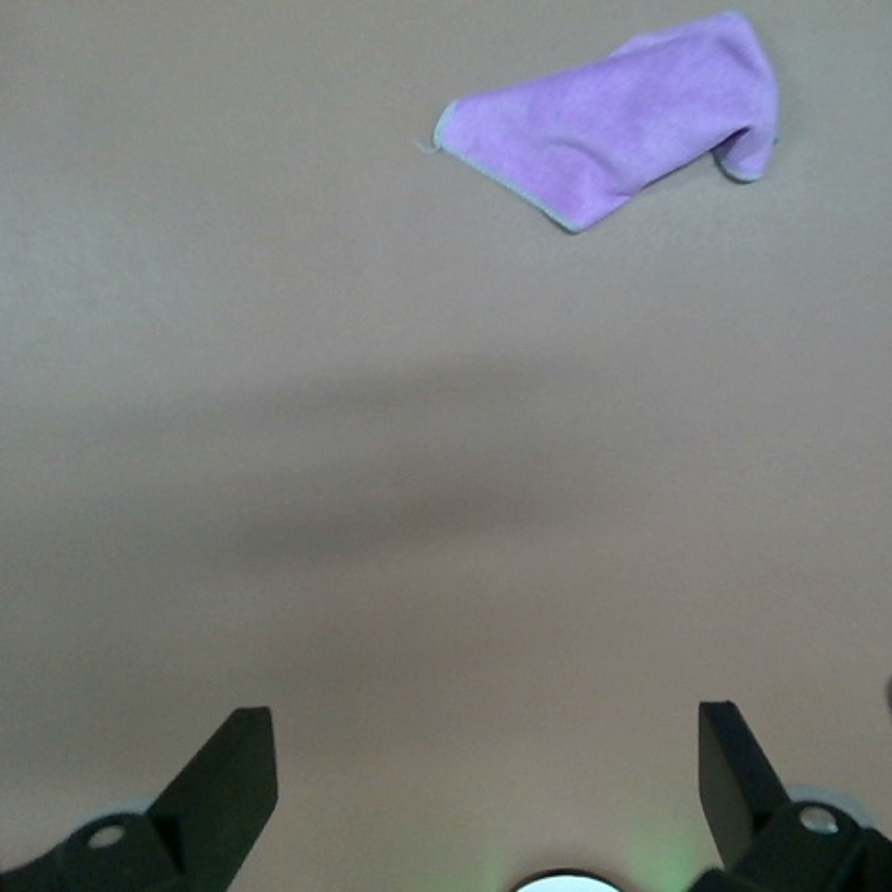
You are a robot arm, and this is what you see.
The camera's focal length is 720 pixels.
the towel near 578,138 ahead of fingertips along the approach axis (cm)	37
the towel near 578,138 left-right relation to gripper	right
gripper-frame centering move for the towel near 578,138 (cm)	right 4, up 24
